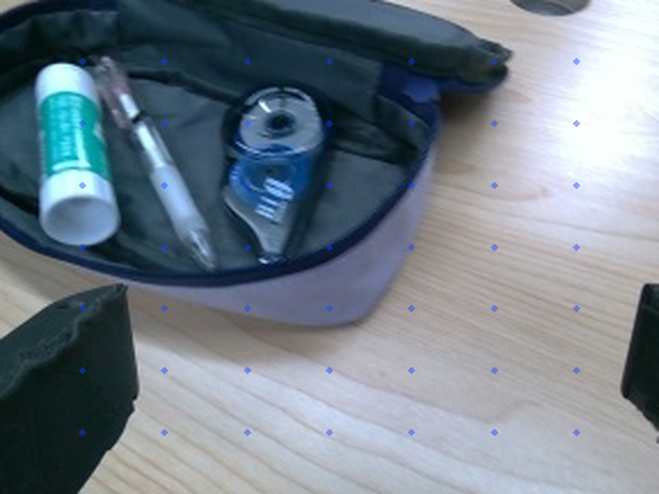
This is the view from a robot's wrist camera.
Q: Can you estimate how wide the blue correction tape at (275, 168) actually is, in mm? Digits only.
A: 34
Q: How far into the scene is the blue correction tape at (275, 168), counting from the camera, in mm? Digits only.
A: 196
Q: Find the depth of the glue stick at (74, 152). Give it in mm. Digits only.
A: 187
